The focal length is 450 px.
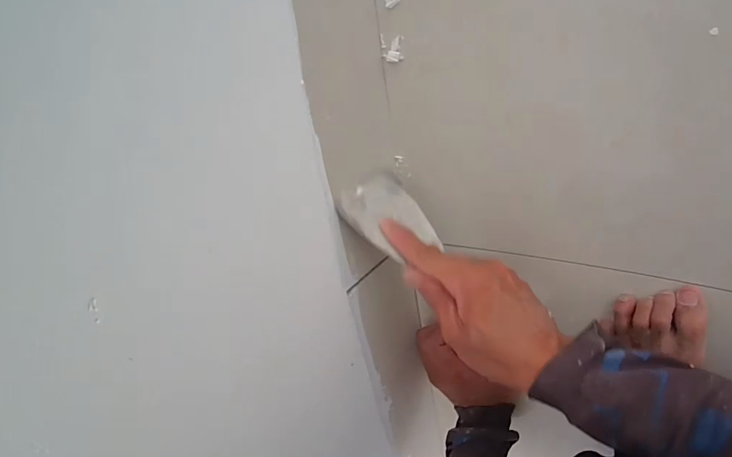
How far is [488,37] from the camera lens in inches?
12.59

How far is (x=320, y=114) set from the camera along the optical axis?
1.419 feet

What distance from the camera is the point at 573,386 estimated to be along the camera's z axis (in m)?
0.258

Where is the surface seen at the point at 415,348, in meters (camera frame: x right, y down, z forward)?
(0.053, 0.129, 0.469)

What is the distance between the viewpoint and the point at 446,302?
1.063 ft

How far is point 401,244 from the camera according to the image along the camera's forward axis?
1.132ft

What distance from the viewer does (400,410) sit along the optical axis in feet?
1.515

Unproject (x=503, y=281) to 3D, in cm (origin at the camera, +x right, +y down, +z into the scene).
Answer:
(10.0, 3.7, 31.3)

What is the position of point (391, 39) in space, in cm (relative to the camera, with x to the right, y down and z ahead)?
(1.6, -16.5, 36.4)

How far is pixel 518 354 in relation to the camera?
0.287 m

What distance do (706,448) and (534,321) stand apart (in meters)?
0.154

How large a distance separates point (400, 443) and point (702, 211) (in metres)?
0.397

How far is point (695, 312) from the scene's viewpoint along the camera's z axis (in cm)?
27.8

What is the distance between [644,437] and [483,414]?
0.730ft

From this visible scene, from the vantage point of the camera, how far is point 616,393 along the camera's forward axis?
0.245 meters
